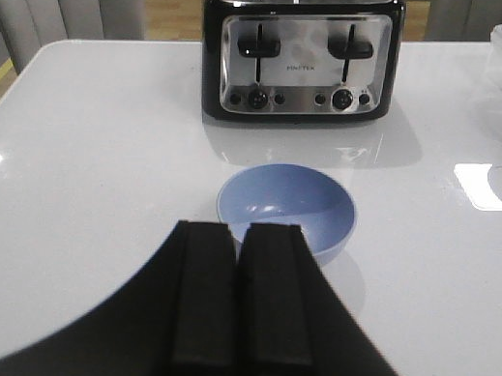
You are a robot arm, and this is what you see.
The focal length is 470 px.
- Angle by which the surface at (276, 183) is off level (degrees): 67 degrees
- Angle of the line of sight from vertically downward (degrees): 49 degrees
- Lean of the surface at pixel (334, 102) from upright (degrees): 15 degrees
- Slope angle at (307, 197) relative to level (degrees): 61 degrees
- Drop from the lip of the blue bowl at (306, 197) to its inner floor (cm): 4.8 centimeters
